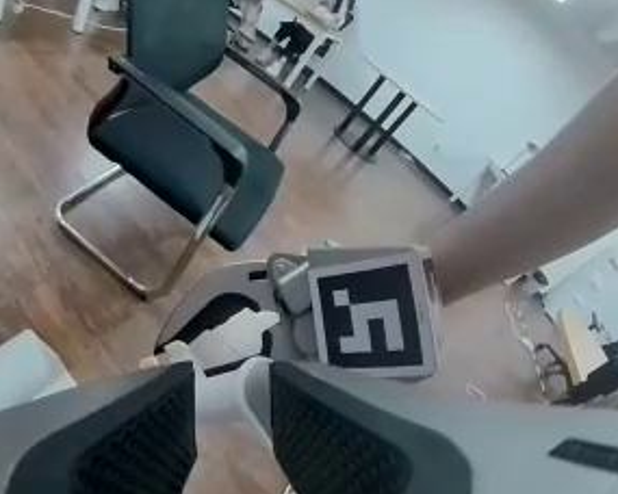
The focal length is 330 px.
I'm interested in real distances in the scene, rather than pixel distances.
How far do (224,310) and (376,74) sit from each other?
4390mm

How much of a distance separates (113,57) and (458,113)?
4.24 meters

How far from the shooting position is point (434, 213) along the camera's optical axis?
3.58 m

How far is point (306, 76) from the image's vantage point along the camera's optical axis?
3628mm

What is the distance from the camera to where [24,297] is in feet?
2.25

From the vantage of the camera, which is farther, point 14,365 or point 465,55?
point 465,55

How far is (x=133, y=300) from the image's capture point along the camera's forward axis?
0.93 m

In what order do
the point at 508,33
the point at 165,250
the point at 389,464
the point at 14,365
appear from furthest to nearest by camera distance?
the point at 508,33 → the point at 165,250 → the point at 14,365 → the point at 389,464

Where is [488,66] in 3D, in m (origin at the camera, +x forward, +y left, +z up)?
(3.491, -2.271, 2.058)

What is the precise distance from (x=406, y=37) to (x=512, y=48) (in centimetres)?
129.5

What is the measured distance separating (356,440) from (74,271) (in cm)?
103.3

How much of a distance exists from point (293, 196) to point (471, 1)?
352.3 centimetres

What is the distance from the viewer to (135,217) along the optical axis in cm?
109.0

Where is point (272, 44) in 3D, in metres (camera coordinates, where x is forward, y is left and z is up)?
(3.397, 0.350, 2.385)

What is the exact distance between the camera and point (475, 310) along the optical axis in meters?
2.69

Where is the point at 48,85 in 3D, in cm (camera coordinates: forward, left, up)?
(112.1, 122.7, 76.0)

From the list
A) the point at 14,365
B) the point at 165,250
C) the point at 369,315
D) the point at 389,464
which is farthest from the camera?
the point at 165,250

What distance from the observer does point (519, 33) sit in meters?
3.21

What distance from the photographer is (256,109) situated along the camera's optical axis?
7.929 ft

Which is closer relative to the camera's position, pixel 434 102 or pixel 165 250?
pixel 165 250

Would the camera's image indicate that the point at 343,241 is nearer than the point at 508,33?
Yes

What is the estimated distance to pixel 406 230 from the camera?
272.0cm

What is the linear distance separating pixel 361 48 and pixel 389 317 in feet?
14.69
